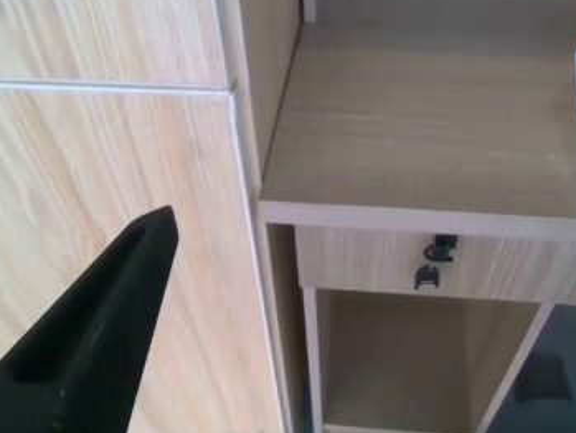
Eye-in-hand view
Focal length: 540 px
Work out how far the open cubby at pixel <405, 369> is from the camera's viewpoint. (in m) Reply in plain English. I'd say 1.009 m.
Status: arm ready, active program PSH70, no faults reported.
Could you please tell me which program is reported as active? PSH70
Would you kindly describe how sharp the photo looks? The photo is a little soft and grainy, though the main shapes are still clear.
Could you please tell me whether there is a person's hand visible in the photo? No, there isn't.
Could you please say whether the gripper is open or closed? It can't be told for certain, as only one black finger is clearly in view.
